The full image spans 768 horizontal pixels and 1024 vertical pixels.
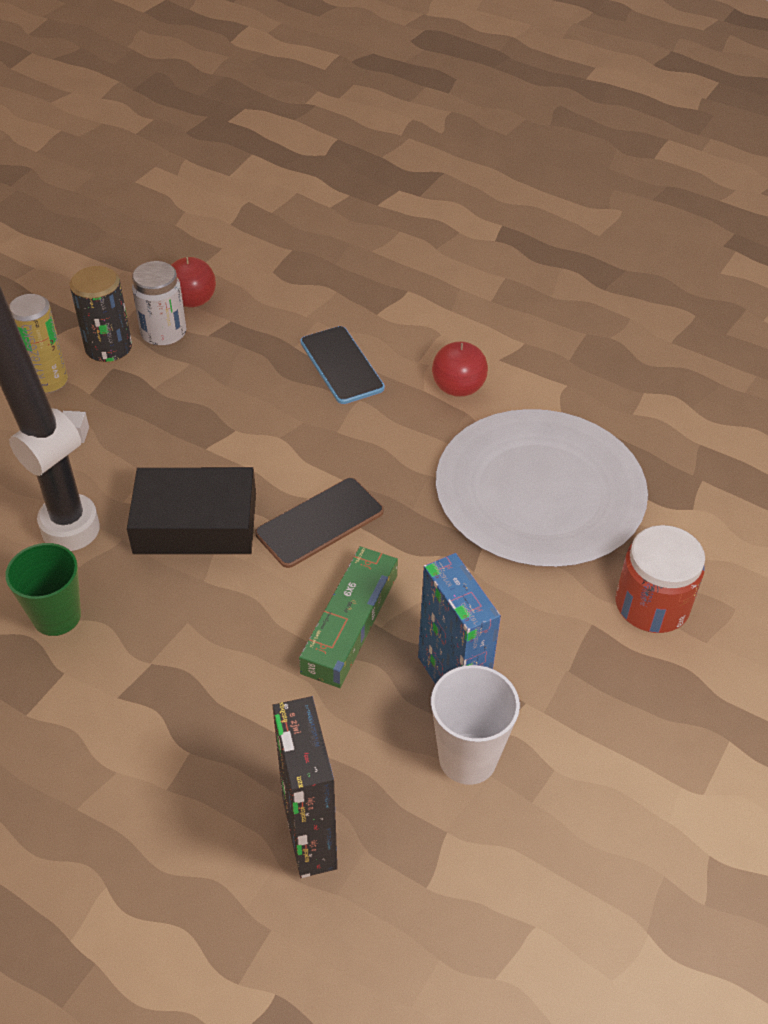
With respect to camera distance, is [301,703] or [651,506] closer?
[301,703]

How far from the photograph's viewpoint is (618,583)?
138.3 centimetres

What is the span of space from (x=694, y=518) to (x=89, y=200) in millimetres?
1084

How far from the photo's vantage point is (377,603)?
1.358 metres

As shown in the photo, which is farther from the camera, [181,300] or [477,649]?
[181,300]

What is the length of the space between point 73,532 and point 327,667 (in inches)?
14.20

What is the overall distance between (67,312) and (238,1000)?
102.5 cm

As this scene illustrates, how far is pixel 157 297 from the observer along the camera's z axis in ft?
5.282

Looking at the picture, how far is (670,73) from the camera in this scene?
7.174 ft

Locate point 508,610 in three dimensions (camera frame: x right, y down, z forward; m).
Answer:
(0.145, 0.115, 1.384)

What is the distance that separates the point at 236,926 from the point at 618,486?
0.713 m

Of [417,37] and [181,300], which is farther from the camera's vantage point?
[417,37]

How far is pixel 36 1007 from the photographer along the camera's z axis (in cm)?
108.5

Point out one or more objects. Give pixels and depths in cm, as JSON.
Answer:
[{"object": "phone", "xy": [342, 365], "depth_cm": 164.4}, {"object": "cup", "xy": [472, 715], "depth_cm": 125.0}]

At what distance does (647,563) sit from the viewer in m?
1.305

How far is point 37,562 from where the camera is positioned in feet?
4.397

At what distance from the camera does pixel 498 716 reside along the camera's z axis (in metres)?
1.226

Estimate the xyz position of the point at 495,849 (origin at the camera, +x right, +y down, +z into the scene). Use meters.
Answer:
(0.112, 0.339, 1.191)
